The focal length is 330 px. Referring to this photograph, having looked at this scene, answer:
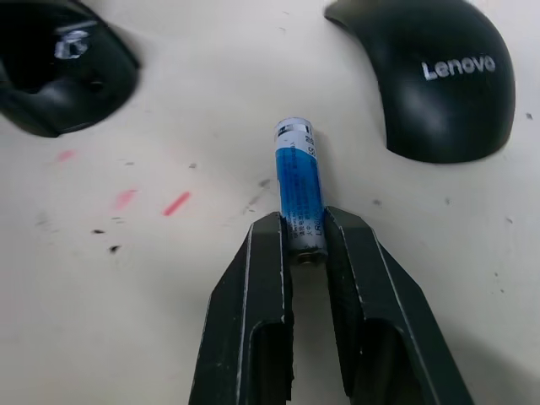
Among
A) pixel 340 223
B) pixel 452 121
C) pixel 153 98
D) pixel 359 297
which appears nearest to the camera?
pixel 359 297

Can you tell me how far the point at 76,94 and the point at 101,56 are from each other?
21mm

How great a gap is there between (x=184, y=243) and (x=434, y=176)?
9.0 centimetres

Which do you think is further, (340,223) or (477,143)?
(477,143)

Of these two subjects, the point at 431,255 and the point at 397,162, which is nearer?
the point at 431,255

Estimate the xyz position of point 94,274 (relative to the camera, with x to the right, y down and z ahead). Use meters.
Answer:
(-0.055, 0.025, 0.104)

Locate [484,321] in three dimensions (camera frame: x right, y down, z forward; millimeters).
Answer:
(60, 34, 90)

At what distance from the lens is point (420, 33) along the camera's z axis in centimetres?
12.2

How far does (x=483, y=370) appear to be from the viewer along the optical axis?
0.274 ft

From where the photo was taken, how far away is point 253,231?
0.085 meters

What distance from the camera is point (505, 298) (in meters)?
0.093

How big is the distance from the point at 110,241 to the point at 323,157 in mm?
80

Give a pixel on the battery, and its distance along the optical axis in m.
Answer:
[299, 180], 0.102 m

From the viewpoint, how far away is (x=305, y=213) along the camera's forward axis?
0.311 ft

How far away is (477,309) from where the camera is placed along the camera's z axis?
92 millimetres

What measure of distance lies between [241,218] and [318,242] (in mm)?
32

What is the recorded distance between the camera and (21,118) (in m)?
0.133

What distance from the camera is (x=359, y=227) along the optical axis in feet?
0.267

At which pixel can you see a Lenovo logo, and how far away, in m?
(457, 67), 0.115 m
